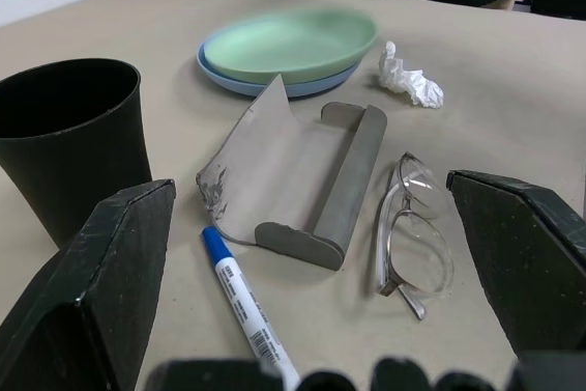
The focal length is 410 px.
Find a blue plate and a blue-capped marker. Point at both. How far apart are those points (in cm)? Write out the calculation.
Blue plate: at (242, 87), depth ≈ 40.5 cm
Blue-capped marker: at (267, 348), depth ≈ 20.7 cm
Gap in the image plane ≈ 16.4 cm
Depth gap = 40.5 - 20.7 = 19.8 cm
Distance = √(gap in the image plane² + depth gap²) = √(16.4² + 19.8²) = 25.7 cm
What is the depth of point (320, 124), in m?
0.37
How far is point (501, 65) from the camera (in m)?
0.45
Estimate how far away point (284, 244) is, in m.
0.25
